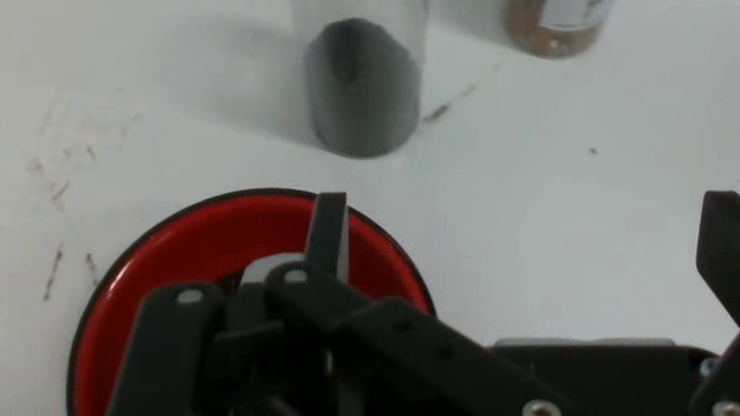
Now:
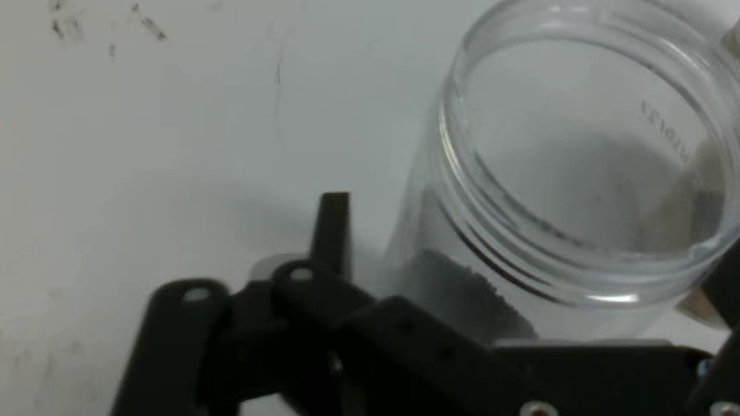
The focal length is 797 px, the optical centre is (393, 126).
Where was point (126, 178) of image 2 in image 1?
[149, 21]
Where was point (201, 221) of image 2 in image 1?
[202, 40]
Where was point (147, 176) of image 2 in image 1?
[163, 18]
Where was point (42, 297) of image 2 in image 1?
[111, 96]
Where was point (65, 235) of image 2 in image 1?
[117, 59]
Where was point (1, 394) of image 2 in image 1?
[97, 150]
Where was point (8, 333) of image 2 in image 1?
[94, 117]
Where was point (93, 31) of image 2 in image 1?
out of view
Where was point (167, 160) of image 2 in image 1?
[174, 6]
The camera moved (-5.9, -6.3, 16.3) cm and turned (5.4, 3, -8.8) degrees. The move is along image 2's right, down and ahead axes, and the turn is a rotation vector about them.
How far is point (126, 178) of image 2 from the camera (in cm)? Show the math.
Match in image 1: (149, 21)
Lens distortion: small
With the camera's turn undone = (149, 21) rotated by (-5.4, -3, 8.8) degrees = (119, 56)
Parallax in y = 56 - 178 = -122 px
Pixels from centre = 56 - 126 = -70 px
Depth = (focal length · move down - pixels from centre · move ahead) / parallax = (797 · (-6.3) - (-70) · 16.3) / (-122) = (-5021.1 - (-1141)) / (-122) = -3880.1 / (-122) = 31.8 cm
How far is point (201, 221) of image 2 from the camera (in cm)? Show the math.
Match in image 1: (202, 40)
Lens distortion: small
With the camera's turn undone = (202, 40) rotated by (-5.4, -3, 8.8) degrees = (169, 83)
Parallax in y = 83 - 221 = -138 px
Pixels from centre = 83 - 126 = -43 px
Depth = (focal length · move down - pixels from centre · move ahead) / parallax = (797 · (-6.3) - (-43) · 16.3) / (-138) = (-5021.1 - (-700.9)) / (-138) = -4320.2 / (-138) = 31.3 cm
